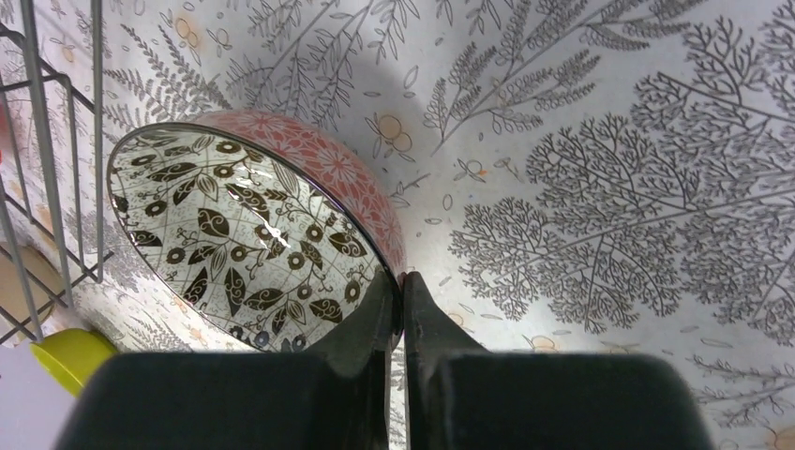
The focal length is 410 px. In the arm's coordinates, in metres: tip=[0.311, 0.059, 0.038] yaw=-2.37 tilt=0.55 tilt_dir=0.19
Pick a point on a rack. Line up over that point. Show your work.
Rack: at (39, 72)
Where the gripper would land: (437, 231)
Error right in the picture ≈ -0.271 m
Error up in the picture ≈ 0.044 m
Picture right, in the arm's axes = (cos(yaw), sin(yaw)) = (cos(-2.37), sin(-2.37)) = (-0.717, -0.697)
Picture up, in the arm's axes = (-sin(yaw), cos(yaw)) = (0.697, -0.717)
Move = error right × picture right + error up × picture up = -0.271 × (-0.717, -0.697) + 0.044 × (0.697, -0.717) = (0.225, 0.157) m
New position = tip + move = (0.311, 0.059) + (0.225, 0.157) = (0.536, 0.216) m
Length of the move = √(0.225² + 0.157²) = 0.274 m
Already lined up (within 0.02 m)? 0.274 ≥ 0.02, so no
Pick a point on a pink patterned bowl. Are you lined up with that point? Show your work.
Pink patterned bowl: at (252, 206)
Where the gripper would land: (437, 231)
Error right in the picture ≈ -0.080 m
Error up in the picture ≈ 0.005 m
Picture right, in the arm's axes = (cos(yaw), sin(yaw)) = (cos(-2.37), sin(-2.37)) = (-0.717, -0.697)
Picture up, in the arm's axes = (-sin(yaw), cos(yaw)) = (0.697, -0.717)
Move = error right × picture right + error up × picture up = -0.080 × (-0.717, -0.697) + 0.005 × (0.697, -0.717) = (0.061, 0.052) m
New position = tip + move = (0.311, 0.059) + (0.061, 0.052) = (0.372, 0.111) m
Length of the move = √(0.061² + 0.052²) = 0.080 m
Lined up (within 0.02 m)? 0.080 ≥ 0.02, so no
